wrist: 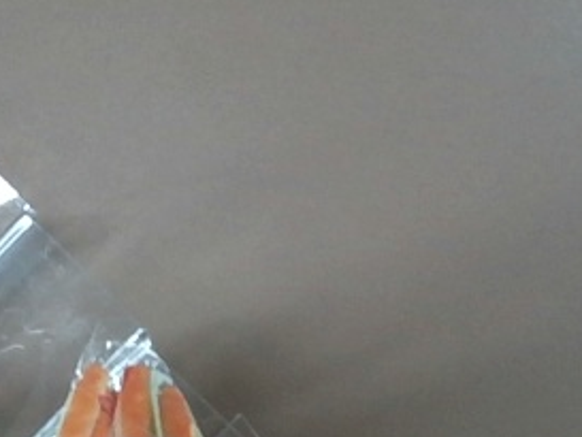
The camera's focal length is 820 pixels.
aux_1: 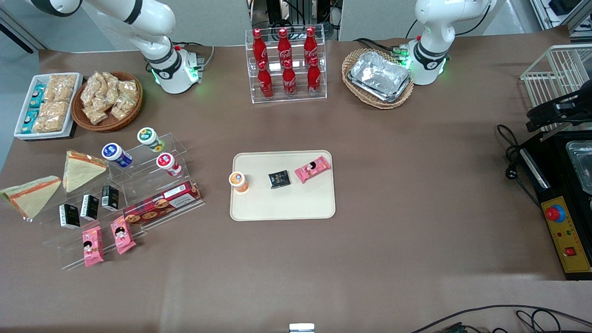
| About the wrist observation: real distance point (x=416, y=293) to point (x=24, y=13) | 27cm |
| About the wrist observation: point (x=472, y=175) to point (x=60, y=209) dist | 23cm |
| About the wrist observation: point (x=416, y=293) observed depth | 48cm |
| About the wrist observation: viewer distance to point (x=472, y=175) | 49cm |
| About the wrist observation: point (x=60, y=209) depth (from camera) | 44cm |
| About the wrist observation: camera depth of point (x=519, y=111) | 49cm |
